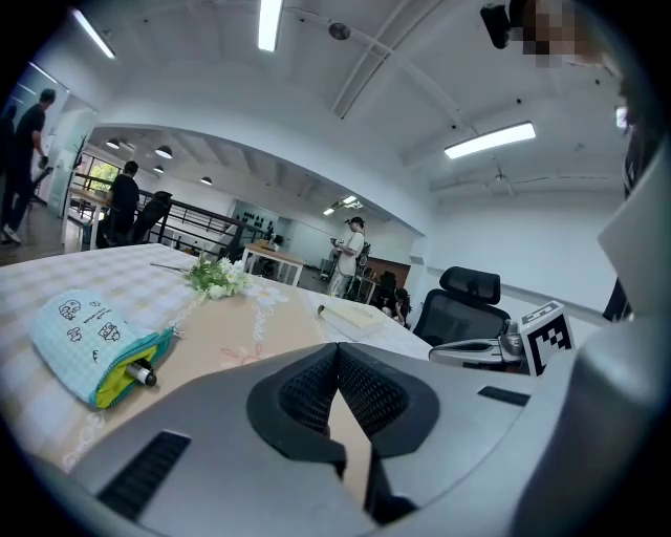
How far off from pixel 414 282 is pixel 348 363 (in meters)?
3.46

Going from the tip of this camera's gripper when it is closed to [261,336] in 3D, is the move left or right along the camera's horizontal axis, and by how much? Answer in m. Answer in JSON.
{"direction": "left", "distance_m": 0.155}

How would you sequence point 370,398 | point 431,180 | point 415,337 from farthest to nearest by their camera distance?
point 431,180
point 415,337
point 370,398

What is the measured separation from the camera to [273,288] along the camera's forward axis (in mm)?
598

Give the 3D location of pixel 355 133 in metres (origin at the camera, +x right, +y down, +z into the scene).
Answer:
(0.367, -2.195, 2.144)

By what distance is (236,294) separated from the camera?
0.43 metres

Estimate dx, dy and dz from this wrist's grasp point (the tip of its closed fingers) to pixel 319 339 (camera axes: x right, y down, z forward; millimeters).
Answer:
(-43, 125, 257)

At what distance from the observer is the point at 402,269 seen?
3538 millimetres

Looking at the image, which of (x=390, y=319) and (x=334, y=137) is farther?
(x=334, y=137)

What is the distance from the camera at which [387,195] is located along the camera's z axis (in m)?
2.52

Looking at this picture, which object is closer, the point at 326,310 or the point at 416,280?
the point at 326,310

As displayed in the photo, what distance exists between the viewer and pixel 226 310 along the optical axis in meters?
0.32

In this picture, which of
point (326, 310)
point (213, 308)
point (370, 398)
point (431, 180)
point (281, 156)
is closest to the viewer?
point (370, 398)

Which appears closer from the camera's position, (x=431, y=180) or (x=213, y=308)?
(x=213, y=308)

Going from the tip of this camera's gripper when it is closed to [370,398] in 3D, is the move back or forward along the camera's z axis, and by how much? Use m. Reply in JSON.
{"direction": "back", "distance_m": 0.042}

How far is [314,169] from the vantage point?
2049mm

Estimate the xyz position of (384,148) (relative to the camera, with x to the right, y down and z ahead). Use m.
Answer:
(0.893, -2.094, 2.345)

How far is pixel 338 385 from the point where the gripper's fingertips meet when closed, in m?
0.03

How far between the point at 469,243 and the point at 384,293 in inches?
74.44

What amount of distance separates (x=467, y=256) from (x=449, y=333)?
220.4 cm

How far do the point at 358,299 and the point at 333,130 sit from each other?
3.60m

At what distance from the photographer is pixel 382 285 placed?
131.15 inches

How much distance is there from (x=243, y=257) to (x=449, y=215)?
144.09 inches

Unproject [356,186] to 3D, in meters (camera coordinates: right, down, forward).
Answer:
(0.365, -1.264, 2.306)

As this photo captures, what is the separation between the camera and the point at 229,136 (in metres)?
1.58

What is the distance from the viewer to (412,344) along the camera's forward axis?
0.51 m
